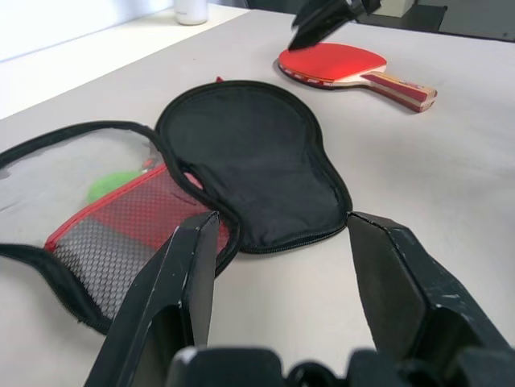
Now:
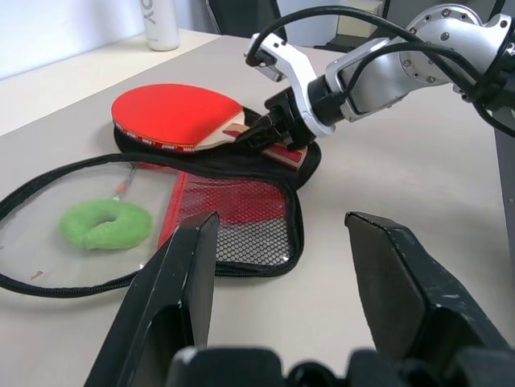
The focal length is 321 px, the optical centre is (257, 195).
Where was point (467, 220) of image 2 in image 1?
out of view
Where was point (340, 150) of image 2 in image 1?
[380, 130]
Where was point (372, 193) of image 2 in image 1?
[416, 177]
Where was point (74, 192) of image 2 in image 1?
[99, 165]
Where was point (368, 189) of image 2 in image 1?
[411, 172]
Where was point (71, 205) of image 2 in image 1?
[95, 179]
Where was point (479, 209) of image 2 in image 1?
out of view
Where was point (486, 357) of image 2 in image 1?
on the gripper
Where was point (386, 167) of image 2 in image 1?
[431, 149]
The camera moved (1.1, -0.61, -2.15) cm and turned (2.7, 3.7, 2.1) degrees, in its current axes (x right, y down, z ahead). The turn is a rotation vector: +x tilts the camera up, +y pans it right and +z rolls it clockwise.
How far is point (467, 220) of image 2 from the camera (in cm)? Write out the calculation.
Same point in image 1: out of view, so can't triangulate
Estimated depth ≈ 31.2 cm
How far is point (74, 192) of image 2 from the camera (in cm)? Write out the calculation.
Same point in image 1: (99, 165)
Lens distortion: small
Corrected for the turn = (99, 165) rotated by (-2.7, -3.7, -2.1) degrees = (72, 186)
Shift in y = 186 - 192 = -6 px, too small to triangulate
Estimated depth ≈ 34.6 cm
